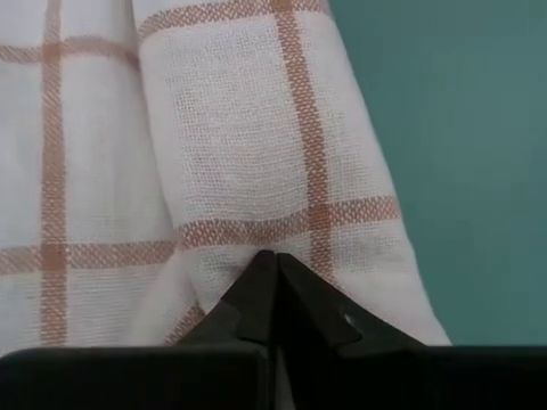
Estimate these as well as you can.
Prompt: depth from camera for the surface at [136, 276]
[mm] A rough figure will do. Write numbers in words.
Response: One hundred nine millimetres

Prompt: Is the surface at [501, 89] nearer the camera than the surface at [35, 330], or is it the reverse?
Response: The surface at [35, 330]

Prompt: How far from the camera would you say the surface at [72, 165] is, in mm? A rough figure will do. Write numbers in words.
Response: One hundred nine millimetres

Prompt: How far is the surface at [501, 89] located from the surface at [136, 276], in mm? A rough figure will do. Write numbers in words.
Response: One hundred forty-seven millimetres

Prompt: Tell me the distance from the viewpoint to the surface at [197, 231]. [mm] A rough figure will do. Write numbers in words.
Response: One hundred millimetres

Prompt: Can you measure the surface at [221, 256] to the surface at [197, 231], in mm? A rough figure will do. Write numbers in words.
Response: Ten millimetres

